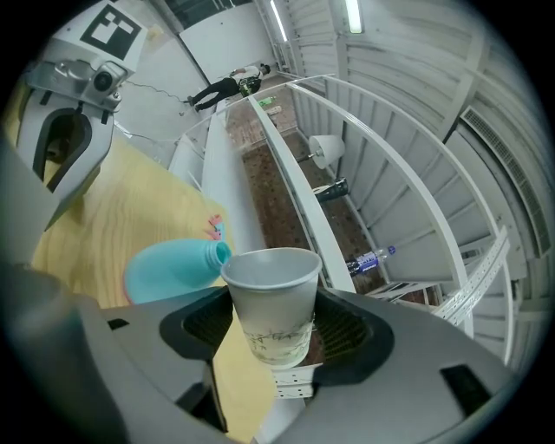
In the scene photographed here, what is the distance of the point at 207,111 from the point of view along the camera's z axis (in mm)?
2442

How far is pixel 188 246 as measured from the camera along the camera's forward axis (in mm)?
103

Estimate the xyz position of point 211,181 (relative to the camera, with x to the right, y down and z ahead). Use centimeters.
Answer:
(-33.2, -21.6, 63.7)

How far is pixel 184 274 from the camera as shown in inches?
3.72

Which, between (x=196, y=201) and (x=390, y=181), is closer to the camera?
(x=196, y=201)

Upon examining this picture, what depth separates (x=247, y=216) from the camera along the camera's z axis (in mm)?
956

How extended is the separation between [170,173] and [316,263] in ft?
1.086

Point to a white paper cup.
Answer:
[268, 290]

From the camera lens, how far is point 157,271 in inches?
3.54

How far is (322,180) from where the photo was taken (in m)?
1.179

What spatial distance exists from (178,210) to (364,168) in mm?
880

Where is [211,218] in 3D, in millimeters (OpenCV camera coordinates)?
(-169, -10, 332)

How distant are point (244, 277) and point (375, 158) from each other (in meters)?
0.766

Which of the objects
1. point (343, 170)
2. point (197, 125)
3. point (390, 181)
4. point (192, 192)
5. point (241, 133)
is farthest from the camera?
point (241, 133)

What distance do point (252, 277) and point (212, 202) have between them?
33.5cm

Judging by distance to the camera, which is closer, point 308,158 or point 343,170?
point 308,158

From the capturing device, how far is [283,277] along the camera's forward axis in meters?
0.105

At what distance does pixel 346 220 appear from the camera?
3.226 ft

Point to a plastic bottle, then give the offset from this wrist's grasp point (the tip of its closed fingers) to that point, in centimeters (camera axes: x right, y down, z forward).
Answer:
(370,257), offset (34.4, 7.0, 28.6)
